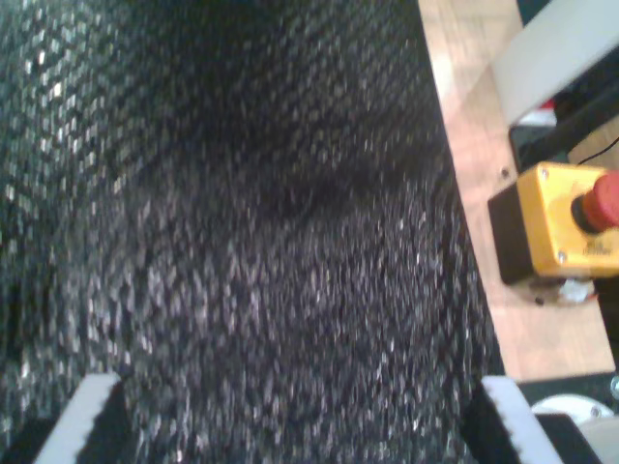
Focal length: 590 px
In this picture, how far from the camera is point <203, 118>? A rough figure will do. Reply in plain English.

The picture puts point <203, 118> at a depth of 30 cm.

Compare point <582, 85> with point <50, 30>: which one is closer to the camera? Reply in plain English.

Measured from the camera, the closer of point <582, 85> and point <50, 30> is point <50, 30>.

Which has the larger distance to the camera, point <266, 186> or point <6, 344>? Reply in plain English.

Looking at point <266, 186> and point <6, 344>, the one further back is point <266, 186>.

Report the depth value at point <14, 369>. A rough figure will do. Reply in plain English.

Along the camera's viewing axis, point <14, 369> is 23 cm out.

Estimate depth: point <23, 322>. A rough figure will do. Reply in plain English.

The picture puts point <23, 322> at a depth of 24 cm.

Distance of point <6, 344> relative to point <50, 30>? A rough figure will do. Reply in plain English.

Point <6, 344> lies at a distance from point <50, 30> of about 15 cm.

